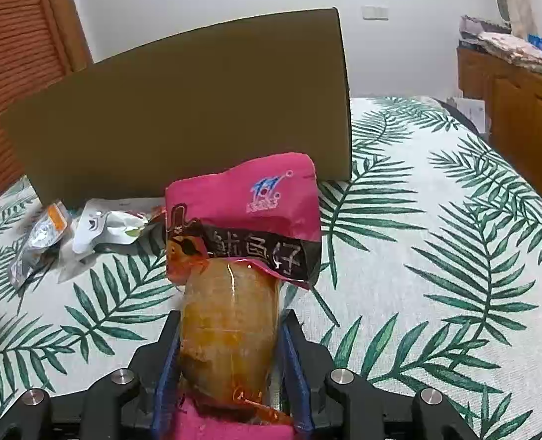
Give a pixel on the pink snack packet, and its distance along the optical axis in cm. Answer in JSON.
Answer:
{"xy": [243, 230], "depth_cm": 10.8}

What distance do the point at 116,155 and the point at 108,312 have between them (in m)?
0.131

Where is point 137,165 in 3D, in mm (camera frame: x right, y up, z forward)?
(-105, 46, 224)

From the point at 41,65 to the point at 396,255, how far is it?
1.256m

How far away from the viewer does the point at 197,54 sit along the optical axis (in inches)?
6.64

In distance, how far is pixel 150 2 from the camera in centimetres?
154.5

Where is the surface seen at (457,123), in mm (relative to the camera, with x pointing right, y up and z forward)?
(224, 116, 302)

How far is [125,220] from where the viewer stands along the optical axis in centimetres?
19.5

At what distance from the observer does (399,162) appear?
239mm

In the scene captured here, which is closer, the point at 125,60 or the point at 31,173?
the point at 125,60

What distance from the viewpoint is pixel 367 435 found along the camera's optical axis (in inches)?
2.15

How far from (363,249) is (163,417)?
5.19 inches

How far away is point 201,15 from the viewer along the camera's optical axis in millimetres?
1617

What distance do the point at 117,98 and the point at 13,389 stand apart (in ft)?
0.666

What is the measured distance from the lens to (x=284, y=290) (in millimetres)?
147

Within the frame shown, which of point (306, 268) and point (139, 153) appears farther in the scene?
point (139, 153)

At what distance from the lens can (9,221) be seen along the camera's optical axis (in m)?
0.274

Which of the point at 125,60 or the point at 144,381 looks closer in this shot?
the point at 144,381
